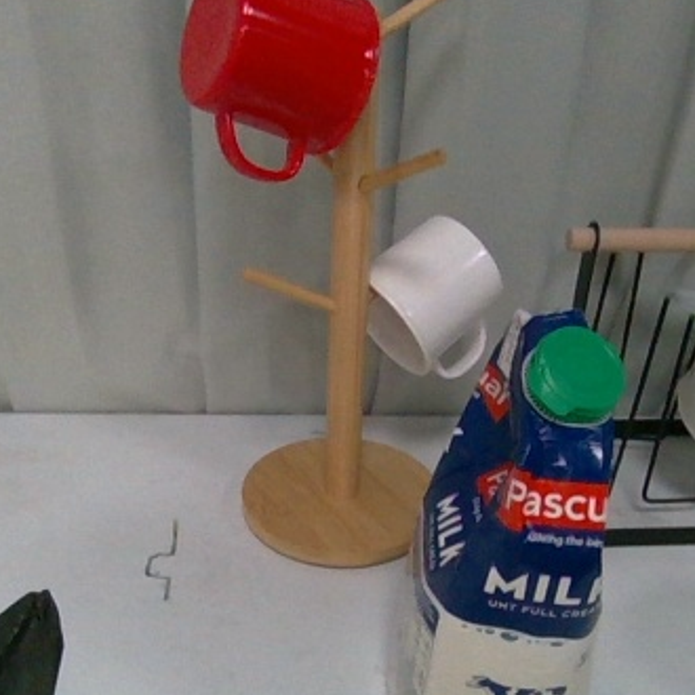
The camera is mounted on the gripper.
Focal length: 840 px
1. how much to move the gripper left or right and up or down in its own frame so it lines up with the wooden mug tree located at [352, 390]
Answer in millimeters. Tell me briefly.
Move 15 mm right and 157 mm down.
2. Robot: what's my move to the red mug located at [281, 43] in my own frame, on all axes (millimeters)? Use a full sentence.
My fingers reach the red mug located at [281, 43] once I move 21 mm left, 32 mm up and 309 mm forward.
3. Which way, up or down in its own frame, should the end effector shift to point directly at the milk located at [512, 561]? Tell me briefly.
It's down in the gripper's frame.
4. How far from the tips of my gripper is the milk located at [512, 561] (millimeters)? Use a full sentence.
Measured at the fingertips, my distance to the milk located at [512, 561] is 188 mm.
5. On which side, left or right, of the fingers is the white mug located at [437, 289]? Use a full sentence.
To reach the white mug located at [437, 289], the hand has to go right.
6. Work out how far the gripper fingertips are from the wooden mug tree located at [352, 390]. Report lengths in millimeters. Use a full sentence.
The wooden mug tree located at [352, 390] sits 385 mm from the gripper's fingertips.
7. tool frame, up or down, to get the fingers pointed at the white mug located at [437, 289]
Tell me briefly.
It's down.
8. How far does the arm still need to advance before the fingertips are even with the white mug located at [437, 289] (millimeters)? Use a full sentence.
Moving straight along its axis, the tool tip reaches the level of the white mug located at [437, 289] after 361 mm.
